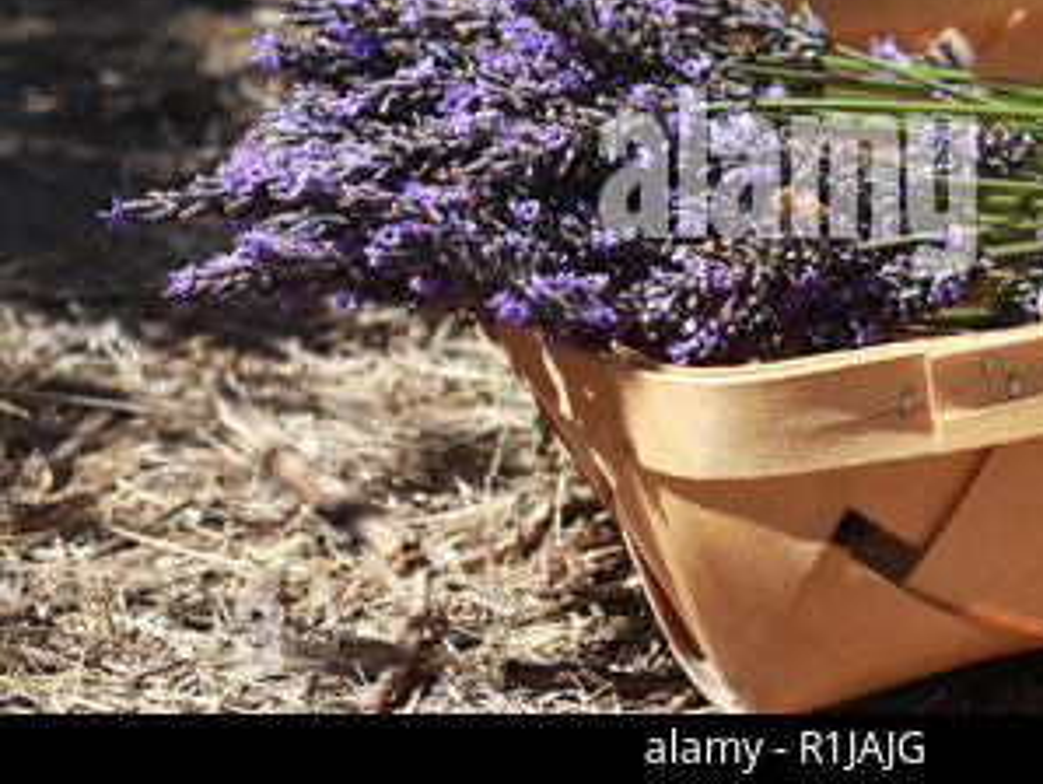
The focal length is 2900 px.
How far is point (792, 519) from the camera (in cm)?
78.7
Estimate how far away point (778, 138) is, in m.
0.80
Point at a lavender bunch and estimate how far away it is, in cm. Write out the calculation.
Location: (526, 173)
Endpoints: (113, 208), (981, 264)
Span in pixels = sqrt((981 - 113)^2 + (264 - 208)^2) = 870 px
Real span ≈ 24.0 cm
Depth = focal length * real span / span in pixels = 2900 * 24.0 / 870 = 80.0 cm
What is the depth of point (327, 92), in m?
0.84
